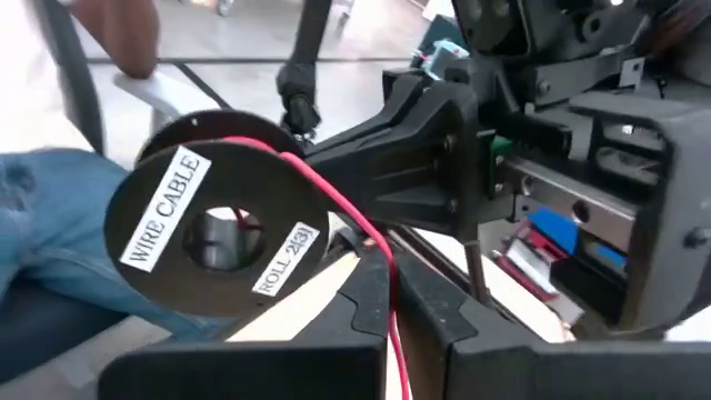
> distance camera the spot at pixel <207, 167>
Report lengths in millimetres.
101 millimetres or so.
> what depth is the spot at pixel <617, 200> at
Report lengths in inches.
3.2 inches from the camera.
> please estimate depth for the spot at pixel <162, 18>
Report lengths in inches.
The depth is 102.2 inches.
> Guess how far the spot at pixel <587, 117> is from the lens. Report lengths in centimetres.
Looks like 9.8 centimetres.
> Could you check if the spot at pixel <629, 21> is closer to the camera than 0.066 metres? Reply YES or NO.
NO
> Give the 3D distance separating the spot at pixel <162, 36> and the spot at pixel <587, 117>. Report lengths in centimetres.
Around 290.5 centimetres.
